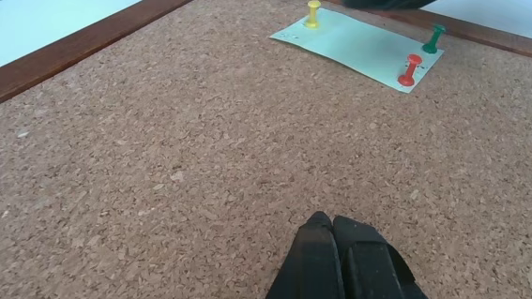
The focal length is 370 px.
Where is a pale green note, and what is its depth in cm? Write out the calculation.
Position in the image: (376, 52)
Edge pixels: (293, 23), (426, 72)
Apparent size = √((426 - 293)² + (72 - 23)²) = 142 px
Real size ≈ 7.4 cm
Depth = focal length · real size / apparent size = 370 · 7.4 / 142 = 19.3 cm
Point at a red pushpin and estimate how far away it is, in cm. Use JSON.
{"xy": [405, 80], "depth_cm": 16.4}
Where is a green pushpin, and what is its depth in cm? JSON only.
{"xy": [430, 49], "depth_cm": 18.4}
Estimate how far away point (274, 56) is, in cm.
17.1
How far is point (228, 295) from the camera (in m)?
0.09
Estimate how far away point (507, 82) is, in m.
0.17
